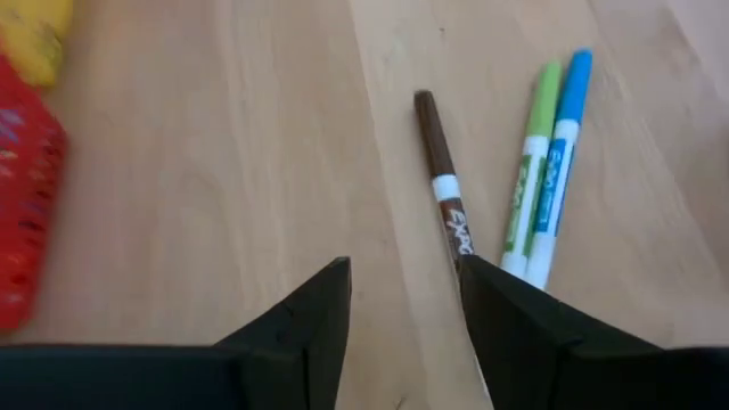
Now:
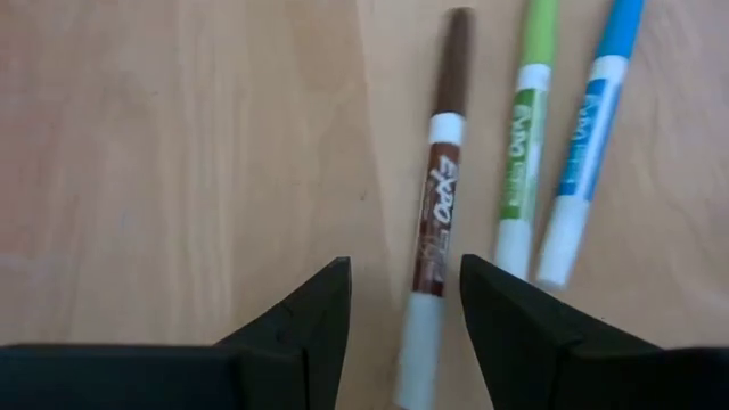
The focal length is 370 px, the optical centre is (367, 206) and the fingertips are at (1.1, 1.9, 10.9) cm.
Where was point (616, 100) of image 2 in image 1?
[572, 155]
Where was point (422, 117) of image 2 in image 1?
[424, 180]
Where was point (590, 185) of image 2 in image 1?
[556, 223]
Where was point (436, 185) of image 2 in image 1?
[455, 231]
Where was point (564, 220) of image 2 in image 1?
[540, 252]
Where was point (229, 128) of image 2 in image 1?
[279, 197]
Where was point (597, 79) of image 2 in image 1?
[557, 139]
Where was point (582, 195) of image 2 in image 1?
[552, 232]
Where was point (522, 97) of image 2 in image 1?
[523, 162]
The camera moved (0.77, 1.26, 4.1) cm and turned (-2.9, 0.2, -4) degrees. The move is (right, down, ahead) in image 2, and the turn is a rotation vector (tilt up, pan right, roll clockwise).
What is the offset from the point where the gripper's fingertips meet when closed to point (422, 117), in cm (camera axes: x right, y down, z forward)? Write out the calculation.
In image 1: (424, 180)
Lens distortion: small
Corrected for the turn = (424, 180) rotated by (2.9, -0.2, 4) degrees = (425, 165)
Shift in y = 165 - 117 = 48 px
Pixels from centre = 165 - 206 = -41 px
Depth = (focal length × move down - pixels from centre × move ahead) / shift = (370 × 1.26 - (-41) × 4.1) / 48 = (466.2 - (-168.1)) / 48 = 634.3 / 48 = 13.2 cm
Right of the camera = (x - centre x) × depth / focal length = (422 - 367) × 13.2 / 370 = 2.0 cm
Down from the camera = (y - centre y) × depth / focal length = (117 - 206) × 13.2 / 370 = -3.2 cm
Offset = (right, down, depth) - fingertips = (2.0, -3.2, 13.2) - (1.1, 1.9, 10.9) = (0.9, -5.1, 2.3) cm
Between the fingers? no
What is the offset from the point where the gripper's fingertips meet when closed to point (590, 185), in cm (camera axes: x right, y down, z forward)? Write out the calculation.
In image 1: (556, 223)
Lens distortion: small
Corrected for the turn = (556, 223) rotated by (2.9, -0.2, 4) degrees = (553, 217)
Shift in x = 553 - 590 = -37 px
Pixels from centre = 553 - 367 = 186 px
Depth = (focal length × move right - pixels from centre × move ahead) / shift = (370 × 0.77 - 186 × 4.1) / (-37) = (284.9 - 762.6) / (-37) = -477.7 / (-37) = 12.9 cm
Right of the camera = (x - centre x) × depth / focal length = (590 - 367) × 12.9 / 370 = 7.8 cm
Down from the camera = (y - centre y) × depth / focal length = (185 - 206) × 12.9 / 370 = -0.7 cm
Offset = (right, down, depth) - fingertips = (7.8, -0.7, 12.9) - (1.1, 1.9, 10.9) = (6.7, -2.6, 2.0) cm
Between the fingers? no
